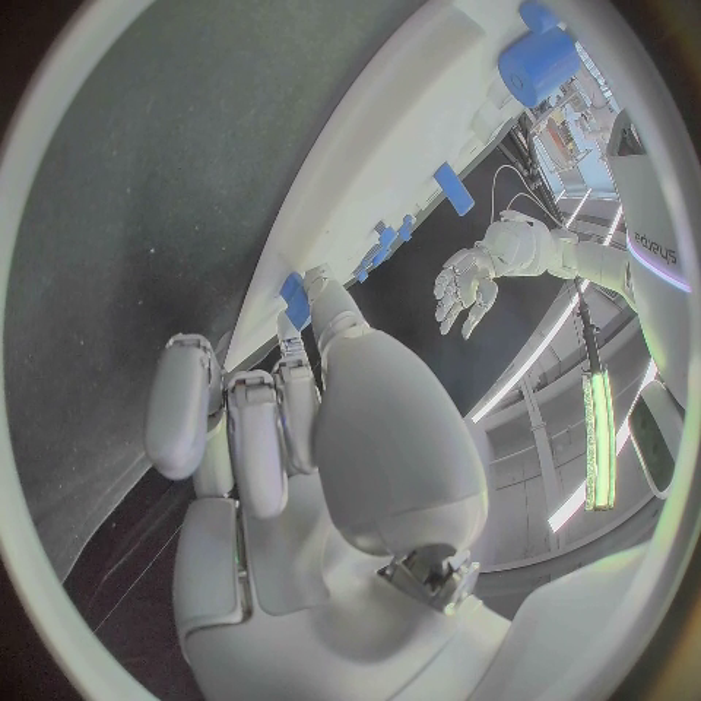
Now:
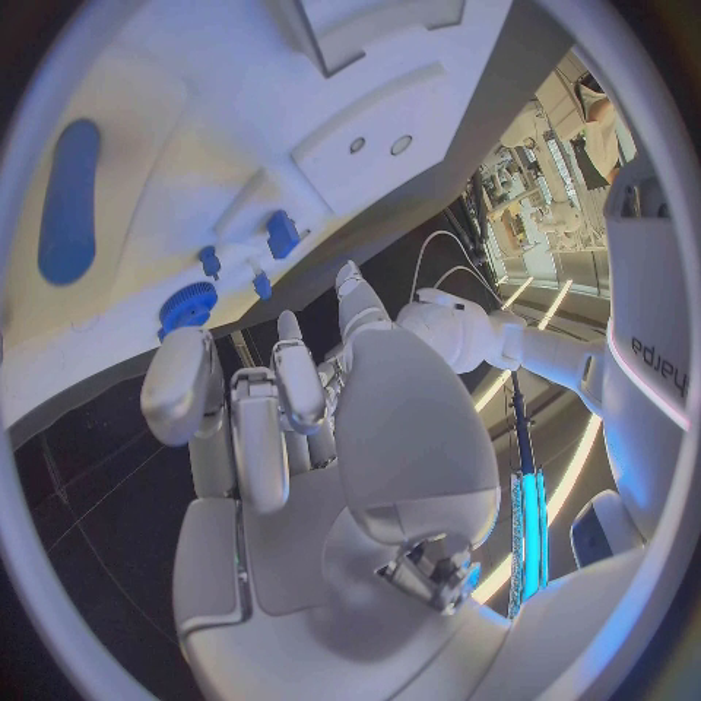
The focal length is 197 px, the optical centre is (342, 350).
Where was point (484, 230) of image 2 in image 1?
[533, 153]
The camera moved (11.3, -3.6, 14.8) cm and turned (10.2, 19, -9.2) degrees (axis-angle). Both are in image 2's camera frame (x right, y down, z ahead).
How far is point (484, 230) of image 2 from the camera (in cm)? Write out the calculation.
Same point in image 1: (533, 153)
Lens distortion: too large to triangulate
Depth ≈ 52.7 cm
